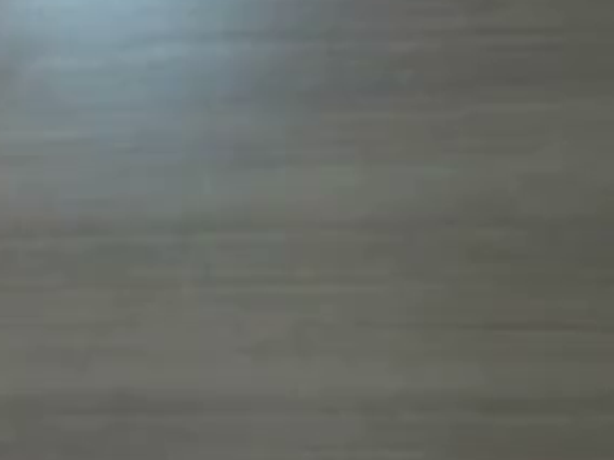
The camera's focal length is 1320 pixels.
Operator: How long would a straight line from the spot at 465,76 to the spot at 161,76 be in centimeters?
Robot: I'd say 12.7 centimeters.
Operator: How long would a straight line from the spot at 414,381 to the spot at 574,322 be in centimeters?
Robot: I'd say 7.1 centimeters.
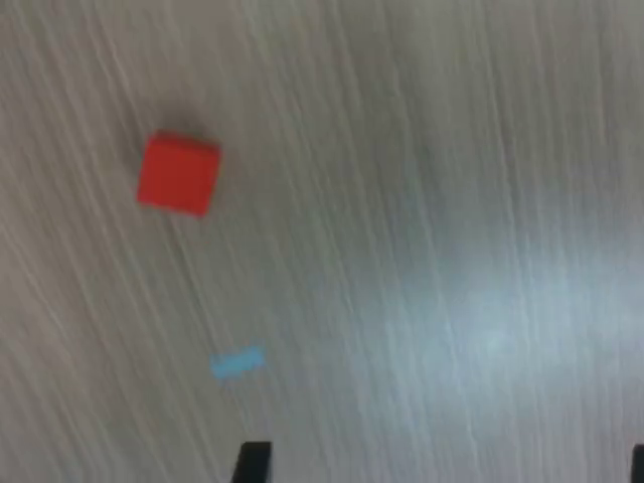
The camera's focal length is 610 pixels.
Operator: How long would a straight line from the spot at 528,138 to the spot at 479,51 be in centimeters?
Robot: I'd say 4.2 centimeters.
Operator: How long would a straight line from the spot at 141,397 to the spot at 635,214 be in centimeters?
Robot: I'd say 23.5 centimeters.
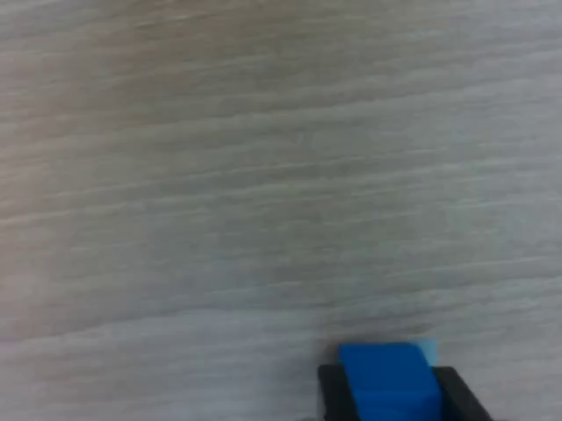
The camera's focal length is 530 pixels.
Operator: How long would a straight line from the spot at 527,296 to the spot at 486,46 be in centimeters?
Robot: I'd say 7.6 centimeters.
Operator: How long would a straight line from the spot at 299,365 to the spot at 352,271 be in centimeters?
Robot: I'd say 3.7 centimeters.
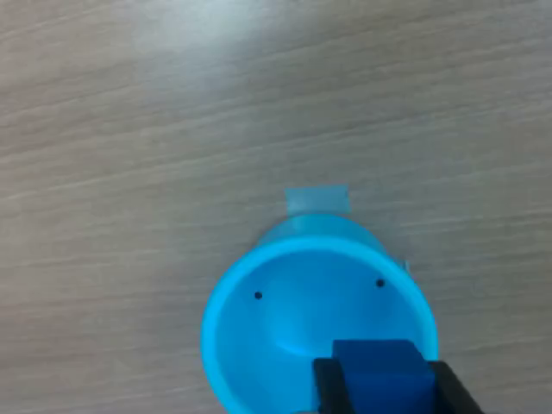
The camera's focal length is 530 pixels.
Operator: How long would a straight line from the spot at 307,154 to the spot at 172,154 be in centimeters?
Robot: I'd say 7.3 centimeters.
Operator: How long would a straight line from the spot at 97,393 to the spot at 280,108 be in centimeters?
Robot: I'd say 20.5 centimeters.
